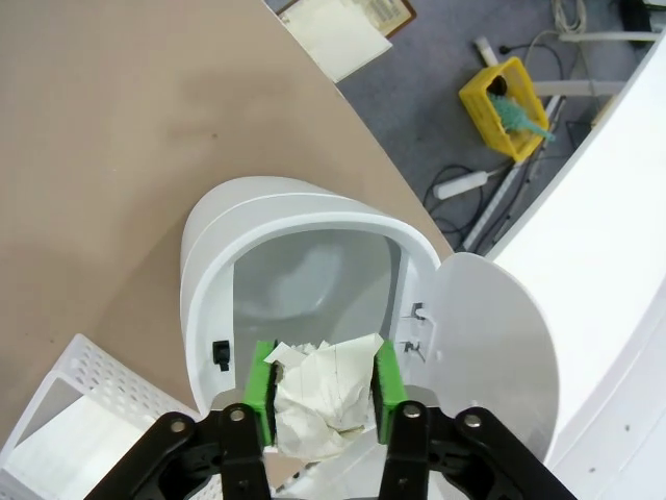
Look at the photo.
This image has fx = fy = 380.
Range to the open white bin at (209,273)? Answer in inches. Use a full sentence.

The camera sees the open white bin at (209,273) at a depth of 5.6 in.

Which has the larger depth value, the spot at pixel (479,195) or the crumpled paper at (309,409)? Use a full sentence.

In terms of distance to the camera, between the spot at pixel (479,195) and the crumpled paper at (309,409) the larger belongs to the spot at pixel (479,195).

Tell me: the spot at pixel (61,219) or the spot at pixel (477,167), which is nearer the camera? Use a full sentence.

Between the spot at pixel (477,167) and the spot at pixel (61,219), the nearer to the camera turns out to be the spot at pixel (61,219).

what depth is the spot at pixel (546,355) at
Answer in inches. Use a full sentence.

Seen from the camera, the spot at pixel (546,355) lies at a depth of 4.1 in.

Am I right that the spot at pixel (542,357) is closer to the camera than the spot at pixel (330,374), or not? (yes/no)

Yes

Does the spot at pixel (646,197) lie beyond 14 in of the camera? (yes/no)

Yes

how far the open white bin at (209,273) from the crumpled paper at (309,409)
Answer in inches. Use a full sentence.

Between the open white bin at (209,273) and the crumpled paper at (309,409), the distance is 2.6 in.

